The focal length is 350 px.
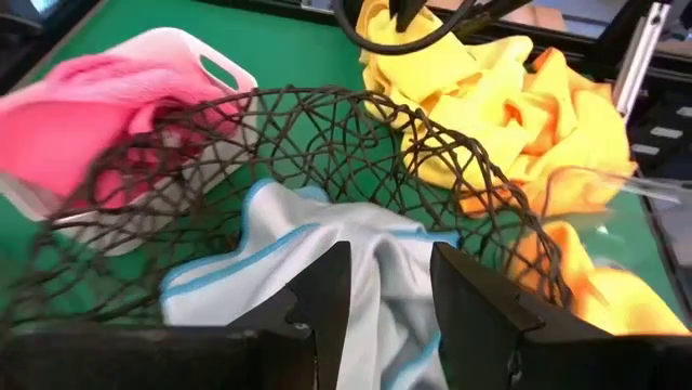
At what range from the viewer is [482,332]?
69mm

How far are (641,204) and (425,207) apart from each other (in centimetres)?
27.9

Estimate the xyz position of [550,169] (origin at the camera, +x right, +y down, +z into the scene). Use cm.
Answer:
(20.7, -2.9, 35.6)

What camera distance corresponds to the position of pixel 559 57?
46.6cm

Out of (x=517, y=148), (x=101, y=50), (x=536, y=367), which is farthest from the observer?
(x=101, y=50)

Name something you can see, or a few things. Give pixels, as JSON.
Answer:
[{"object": "round black wire bowl", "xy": [433, 141]}]

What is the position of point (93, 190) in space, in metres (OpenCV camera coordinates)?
(-0.159, -0.005, 0.215)

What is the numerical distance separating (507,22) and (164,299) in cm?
60.6

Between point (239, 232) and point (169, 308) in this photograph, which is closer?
point (169, 308)

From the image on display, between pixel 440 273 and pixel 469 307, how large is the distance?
1.8 cm

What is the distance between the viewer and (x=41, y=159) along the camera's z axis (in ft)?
0.774

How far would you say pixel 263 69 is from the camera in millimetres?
451

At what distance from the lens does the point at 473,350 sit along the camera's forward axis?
0.242ft

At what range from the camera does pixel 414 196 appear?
0.326 meters

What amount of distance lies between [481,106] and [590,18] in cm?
38.7

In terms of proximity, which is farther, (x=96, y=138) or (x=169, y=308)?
(x=96, y=138)

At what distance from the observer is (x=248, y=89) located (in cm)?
32.4

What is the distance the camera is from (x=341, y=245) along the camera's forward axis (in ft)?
0.329
